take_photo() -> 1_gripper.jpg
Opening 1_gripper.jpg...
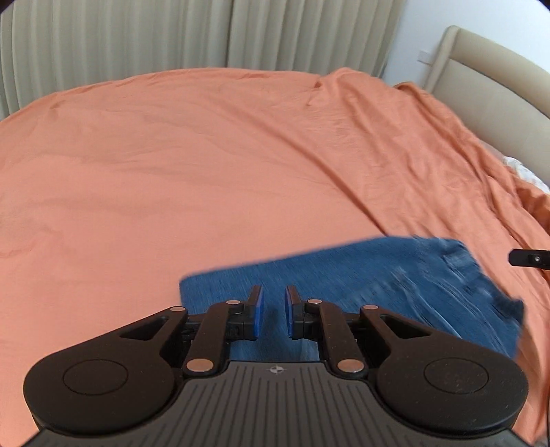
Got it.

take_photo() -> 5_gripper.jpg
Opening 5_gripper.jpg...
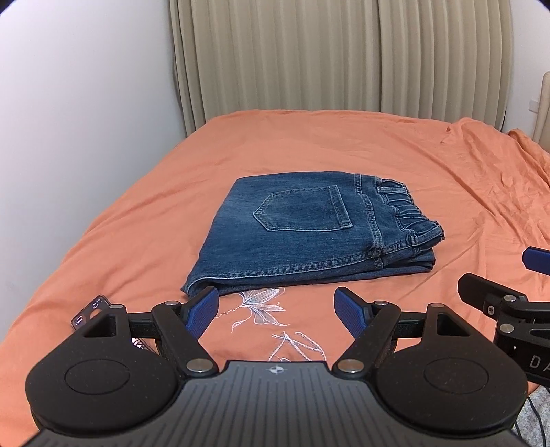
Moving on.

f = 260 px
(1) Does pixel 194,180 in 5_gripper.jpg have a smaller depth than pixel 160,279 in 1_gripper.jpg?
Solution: No
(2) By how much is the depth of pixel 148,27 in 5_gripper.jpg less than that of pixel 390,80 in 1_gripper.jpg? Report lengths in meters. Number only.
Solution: 0.624
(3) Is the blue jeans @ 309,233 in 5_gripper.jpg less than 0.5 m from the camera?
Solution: Yes
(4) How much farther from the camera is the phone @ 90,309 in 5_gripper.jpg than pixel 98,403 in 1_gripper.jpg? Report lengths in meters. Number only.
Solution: 0.209
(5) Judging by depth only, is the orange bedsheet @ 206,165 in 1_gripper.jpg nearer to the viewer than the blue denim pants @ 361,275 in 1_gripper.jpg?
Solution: No
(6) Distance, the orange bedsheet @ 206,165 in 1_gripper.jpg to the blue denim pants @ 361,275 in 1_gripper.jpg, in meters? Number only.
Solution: 0.238
